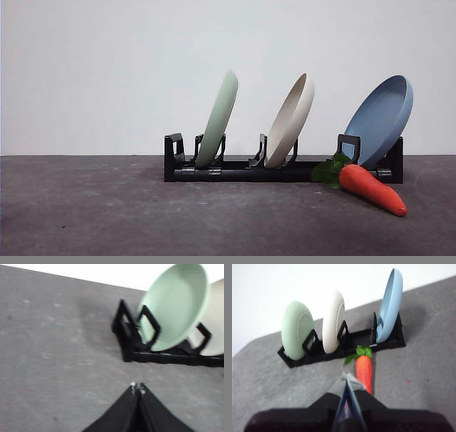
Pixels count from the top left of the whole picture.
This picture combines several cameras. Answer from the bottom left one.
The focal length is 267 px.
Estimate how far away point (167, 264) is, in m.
0.872
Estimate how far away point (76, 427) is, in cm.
35.3
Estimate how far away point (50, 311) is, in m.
0.592
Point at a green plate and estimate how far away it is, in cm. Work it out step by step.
Pixel: (177, 303)
Edges: (142, 342), (204, 269)
Size in the image = sqrt((204 - 142)**2 + (342 - 269)**2) = 96 px
Physical size ~ 18.7 cm
Depth = focal length * physical size / size in the image = 267 * 18.7 / 96 = 52.0 cm
